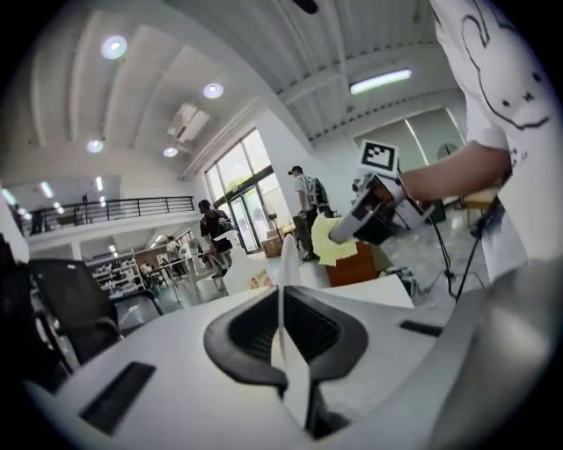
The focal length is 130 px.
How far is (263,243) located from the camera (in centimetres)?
375.9

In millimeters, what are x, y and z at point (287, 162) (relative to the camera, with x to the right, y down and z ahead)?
(223, -1745, 3645)

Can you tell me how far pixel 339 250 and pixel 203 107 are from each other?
17.771 feet

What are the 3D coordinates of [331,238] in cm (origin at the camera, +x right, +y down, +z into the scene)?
(8.6, 2.8, 21.2)

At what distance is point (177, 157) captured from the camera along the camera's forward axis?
4758 millimetres

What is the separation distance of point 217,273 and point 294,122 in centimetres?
270.7

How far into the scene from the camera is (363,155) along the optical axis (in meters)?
0.182

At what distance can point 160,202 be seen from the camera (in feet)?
13.996

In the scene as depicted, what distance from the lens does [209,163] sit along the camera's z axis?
5.136 metres

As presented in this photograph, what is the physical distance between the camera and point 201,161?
493.8cm

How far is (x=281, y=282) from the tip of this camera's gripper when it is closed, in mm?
8

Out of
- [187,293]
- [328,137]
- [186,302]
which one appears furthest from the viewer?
[328,137]

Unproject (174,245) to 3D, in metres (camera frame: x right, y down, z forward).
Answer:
(-3.299, 0.743, 3.509)

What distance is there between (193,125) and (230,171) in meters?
2.205

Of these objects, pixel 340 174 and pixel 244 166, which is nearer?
pixel 340 174

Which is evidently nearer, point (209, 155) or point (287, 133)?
point (287, 133)

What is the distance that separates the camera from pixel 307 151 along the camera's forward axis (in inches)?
128.93

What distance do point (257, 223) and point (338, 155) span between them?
343.8 cm

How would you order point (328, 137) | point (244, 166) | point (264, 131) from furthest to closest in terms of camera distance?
point (244, 166), point (264, 131), point (328, 137)

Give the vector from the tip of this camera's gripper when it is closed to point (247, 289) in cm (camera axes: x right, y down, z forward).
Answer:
(-7.2, 8.2, 13.4)

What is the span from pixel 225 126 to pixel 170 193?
365.6cm

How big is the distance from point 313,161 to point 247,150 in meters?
2.599

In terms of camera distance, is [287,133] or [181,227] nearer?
[287,133]

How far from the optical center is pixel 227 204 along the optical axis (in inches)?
205.23

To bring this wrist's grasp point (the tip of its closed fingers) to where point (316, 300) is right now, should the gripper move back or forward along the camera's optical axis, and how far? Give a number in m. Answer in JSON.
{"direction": "back", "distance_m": 0.033}

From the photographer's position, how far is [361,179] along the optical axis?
211 mm

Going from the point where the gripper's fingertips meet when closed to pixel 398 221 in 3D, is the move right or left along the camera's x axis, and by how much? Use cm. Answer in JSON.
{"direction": "right", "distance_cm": 17.7}
